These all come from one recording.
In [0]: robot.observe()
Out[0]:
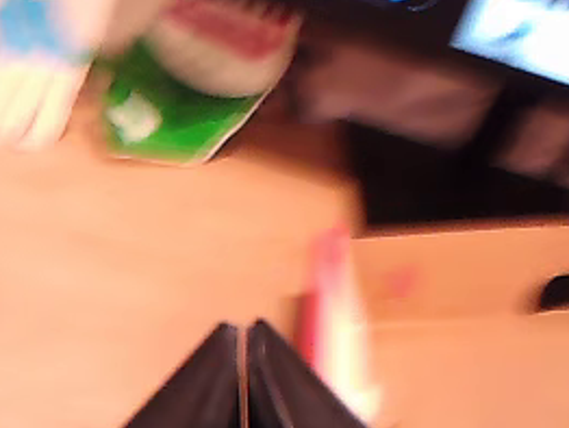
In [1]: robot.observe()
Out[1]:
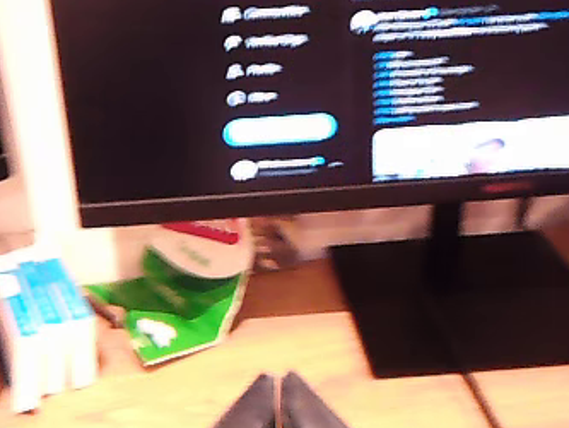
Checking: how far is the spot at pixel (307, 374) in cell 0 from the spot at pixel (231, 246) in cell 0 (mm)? 414 mm
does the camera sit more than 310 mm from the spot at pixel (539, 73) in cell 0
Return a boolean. True
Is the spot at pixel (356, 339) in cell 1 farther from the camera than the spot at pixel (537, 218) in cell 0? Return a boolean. False
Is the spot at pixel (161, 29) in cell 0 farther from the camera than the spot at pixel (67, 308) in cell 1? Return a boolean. True
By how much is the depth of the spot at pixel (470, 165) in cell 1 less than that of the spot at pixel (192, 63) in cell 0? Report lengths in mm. 113 mm
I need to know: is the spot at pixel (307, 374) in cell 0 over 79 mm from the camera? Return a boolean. True
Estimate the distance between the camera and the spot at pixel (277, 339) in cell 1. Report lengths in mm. 562 mm
